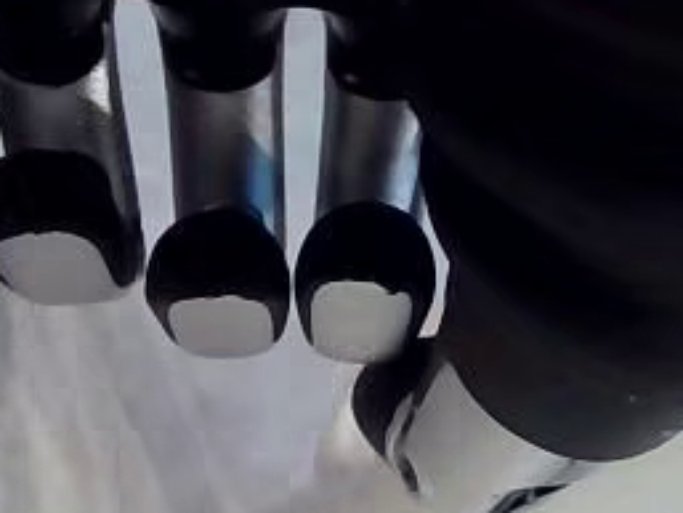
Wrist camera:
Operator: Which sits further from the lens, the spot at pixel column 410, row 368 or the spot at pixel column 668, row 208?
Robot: spot at pixel column 410, row 368
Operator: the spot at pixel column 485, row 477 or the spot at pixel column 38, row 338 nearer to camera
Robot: spot at pixel column 485, row 477
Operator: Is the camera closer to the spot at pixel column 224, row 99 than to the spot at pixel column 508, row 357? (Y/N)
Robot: N.
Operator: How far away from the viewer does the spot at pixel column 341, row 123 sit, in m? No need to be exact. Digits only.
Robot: 0.12
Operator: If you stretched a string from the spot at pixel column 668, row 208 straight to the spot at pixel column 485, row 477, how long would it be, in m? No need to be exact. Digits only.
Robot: 0.05
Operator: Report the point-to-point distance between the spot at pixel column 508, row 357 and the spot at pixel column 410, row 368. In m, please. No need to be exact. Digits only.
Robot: 0.03
